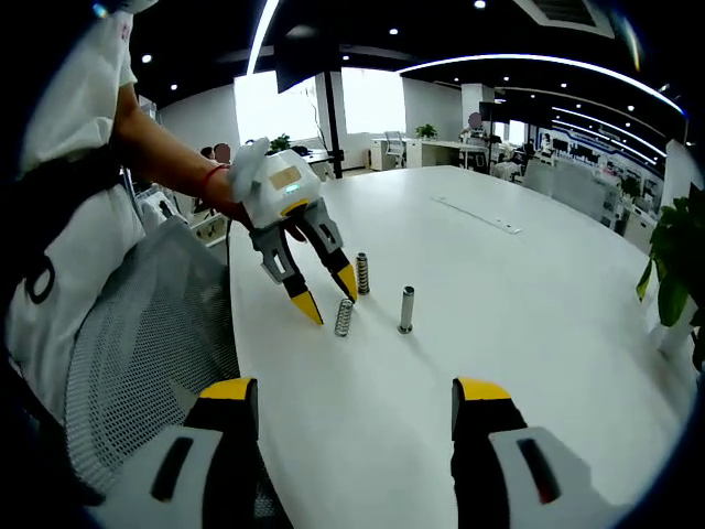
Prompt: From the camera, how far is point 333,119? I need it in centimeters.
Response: In this image, the depth of point 333,119 is roughly 95.7cm.

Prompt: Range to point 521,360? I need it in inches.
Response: The camera sees point 521,360 at a depth of 7.8in.

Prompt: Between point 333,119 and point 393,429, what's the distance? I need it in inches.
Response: The distance from point 333,119 to point 393,429 is 47.2in.

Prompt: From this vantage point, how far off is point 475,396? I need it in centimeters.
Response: Measured from the camera, point 475,396 is 7.3cm away.

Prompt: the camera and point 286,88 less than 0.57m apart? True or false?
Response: false

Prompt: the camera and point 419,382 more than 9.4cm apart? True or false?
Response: true

